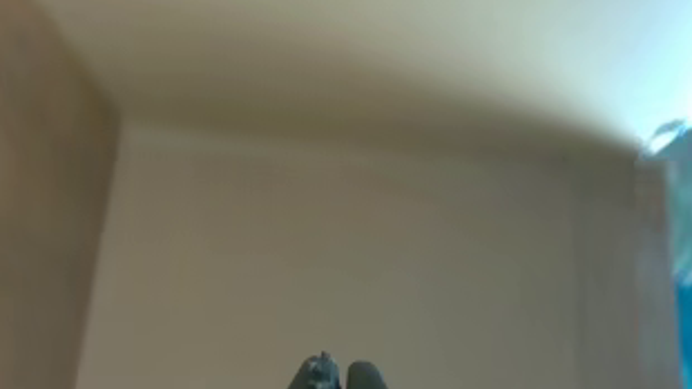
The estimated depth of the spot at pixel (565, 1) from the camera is 604 mm.
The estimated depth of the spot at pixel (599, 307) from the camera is 986 mm.
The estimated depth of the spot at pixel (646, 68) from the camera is 719 mm.
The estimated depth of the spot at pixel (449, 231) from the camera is 1003 mm.
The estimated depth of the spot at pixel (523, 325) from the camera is 977 mm.
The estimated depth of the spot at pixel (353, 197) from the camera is 1008 mm.
